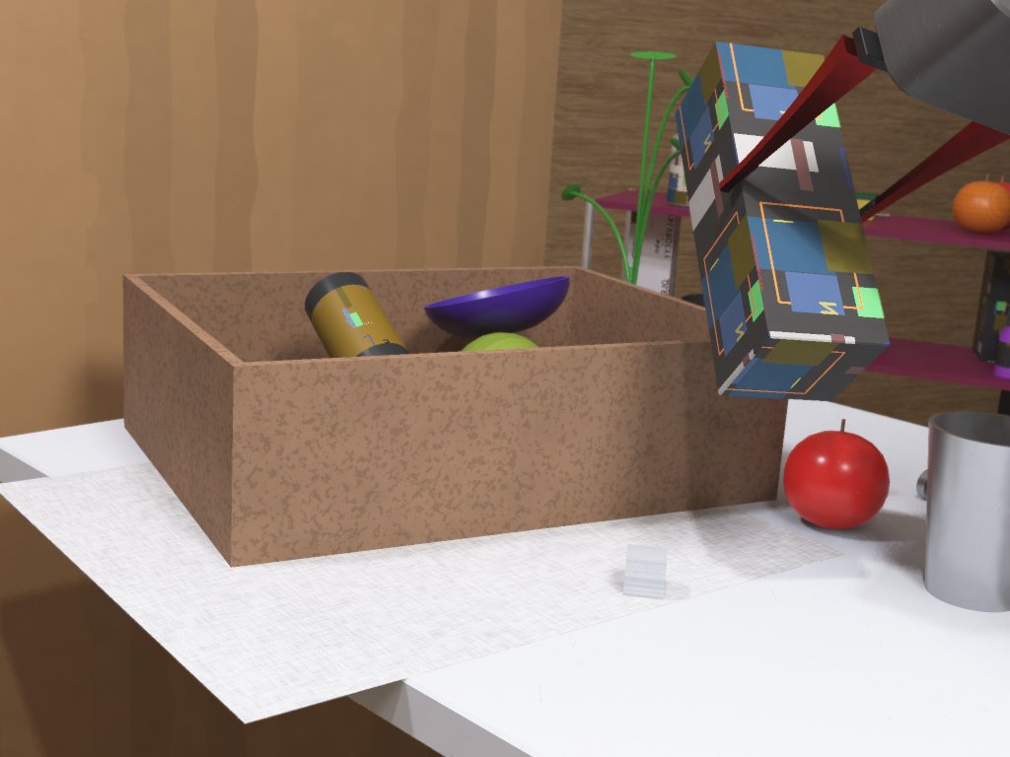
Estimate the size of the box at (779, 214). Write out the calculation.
Real span ≈ 21.0 cm
Opposite edges: (753, 46), (808, 399)
Span in the image = √((808 - 753)² + (399 - 46)²) = 357 px
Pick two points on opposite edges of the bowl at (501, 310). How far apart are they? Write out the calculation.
Real span ≈ 10.1 cm
Opposite edges: (435, 324), (564, 298)
Span in the image = √((564 - 435)² + (324 - 298)²) = 132 px
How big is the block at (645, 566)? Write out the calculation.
Real span ≈ 2.9 cm
Opposite edges: (642, 598), (648, 547)
Span in the image = √((648 - 642)² + (598 - 547)²) = 51 px
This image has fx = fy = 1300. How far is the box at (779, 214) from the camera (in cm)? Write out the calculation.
Distance from the camera = focal length · real span / span in the image = 1300 · 21.0 / 357 = 76.5 cm
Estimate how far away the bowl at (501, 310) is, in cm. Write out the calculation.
Distance from the camera = focal length · real span / span in the image = 1300 · 10.1 / 132 = 99.5 cm
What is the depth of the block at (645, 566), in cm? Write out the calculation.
Distance from the camera = focal length · real span / span in the image = 1300 · 2.9 / 51 = 73.9 cm
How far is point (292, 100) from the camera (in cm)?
120.5
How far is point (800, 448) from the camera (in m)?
0.875
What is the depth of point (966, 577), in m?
0.755
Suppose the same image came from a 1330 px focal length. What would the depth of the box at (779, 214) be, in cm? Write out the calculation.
Distance from the camera = focal length · real span / span in the image = 1330 · 21.0 / 357 = 78.2 cm
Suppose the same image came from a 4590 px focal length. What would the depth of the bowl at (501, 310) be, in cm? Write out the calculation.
Distance from the camera = focal length · real span / span in the image = 4590 · 10.1 / 132 = 351.2 cm
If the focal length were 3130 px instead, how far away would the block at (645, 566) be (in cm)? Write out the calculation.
Distance from the camera = focal length · real span / span in the image = 3130 · 2.9 / 51 = 178.0 cm
